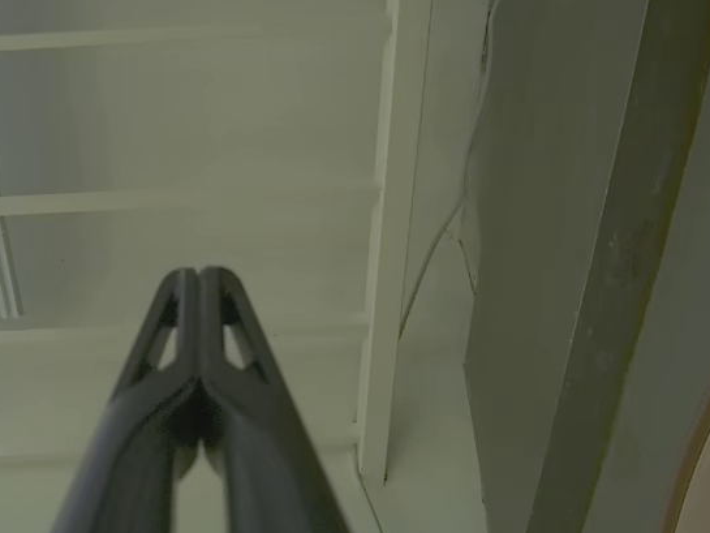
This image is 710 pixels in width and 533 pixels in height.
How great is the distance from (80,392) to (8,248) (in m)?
0.26

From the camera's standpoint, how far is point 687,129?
0.68 m

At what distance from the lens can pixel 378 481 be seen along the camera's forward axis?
0.99 meters

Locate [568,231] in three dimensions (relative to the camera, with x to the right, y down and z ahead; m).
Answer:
(0.224, -0.040, 0.765)

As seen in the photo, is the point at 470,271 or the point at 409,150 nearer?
the point at 409,150

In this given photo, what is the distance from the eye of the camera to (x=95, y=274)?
99.3cm

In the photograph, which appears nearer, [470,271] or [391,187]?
[391,187]

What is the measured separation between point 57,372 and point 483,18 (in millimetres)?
835

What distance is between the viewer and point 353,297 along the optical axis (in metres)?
1.10

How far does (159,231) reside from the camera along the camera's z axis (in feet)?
3.26

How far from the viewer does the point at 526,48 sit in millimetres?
822

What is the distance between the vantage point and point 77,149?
0.93 m

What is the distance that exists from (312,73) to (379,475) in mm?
603

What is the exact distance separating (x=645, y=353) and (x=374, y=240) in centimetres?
30.8

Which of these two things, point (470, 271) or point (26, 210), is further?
point (470, 271)

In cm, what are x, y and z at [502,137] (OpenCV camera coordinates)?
(18.7, -17.0, 89.9)

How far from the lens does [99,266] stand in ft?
3.25

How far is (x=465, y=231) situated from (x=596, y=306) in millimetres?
355

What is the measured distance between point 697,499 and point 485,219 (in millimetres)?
510

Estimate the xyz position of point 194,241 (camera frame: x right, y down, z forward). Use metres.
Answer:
(-0.253, -0.040, 1.014)

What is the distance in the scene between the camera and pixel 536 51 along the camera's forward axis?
2.621 ft
